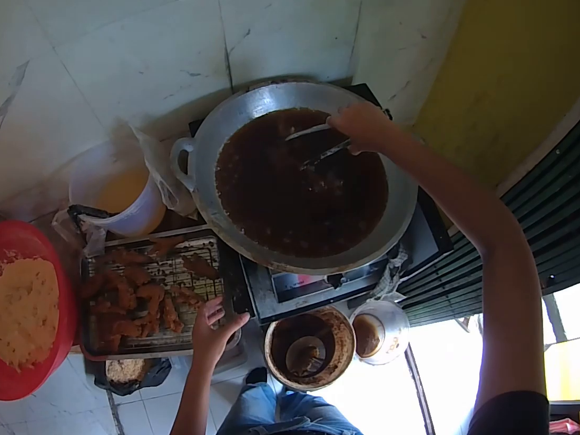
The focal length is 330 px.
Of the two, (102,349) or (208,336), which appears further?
(102,349)

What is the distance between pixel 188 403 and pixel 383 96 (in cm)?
90.8

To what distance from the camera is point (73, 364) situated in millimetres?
1006

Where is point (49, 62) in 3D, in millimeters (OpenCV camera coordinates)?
(-404, -287, 405)

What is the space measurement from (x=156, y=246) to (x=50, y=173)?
33.8 centimetres

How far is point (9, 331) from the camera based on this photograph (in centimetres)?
57.4

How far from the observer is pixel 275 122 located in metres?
0.690

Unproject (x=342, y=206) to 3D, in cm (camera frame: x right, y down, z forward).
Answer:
(10.0, -2.2, 61.4)

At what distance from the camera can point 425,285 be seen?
1077mm

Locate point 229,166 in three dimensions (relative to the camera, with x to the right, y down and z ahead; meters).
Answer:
(-0.117, -0.102, 0.625)

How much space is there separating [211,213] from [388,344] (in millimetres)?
1105

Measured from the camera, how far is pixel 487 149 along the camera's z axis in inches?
32.05

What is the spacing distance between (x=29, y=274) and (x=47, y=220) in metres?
0.198

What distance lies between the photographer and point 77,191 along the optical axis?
0.620 meters

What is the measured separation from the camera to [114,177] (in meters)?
0.722

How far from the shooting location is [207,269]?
0.700 metres

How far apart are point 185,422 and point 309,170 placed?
503 mm

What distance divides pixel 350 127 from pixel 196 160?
283 millimetres

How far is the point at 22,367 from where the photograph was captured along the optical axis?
1.793 feet
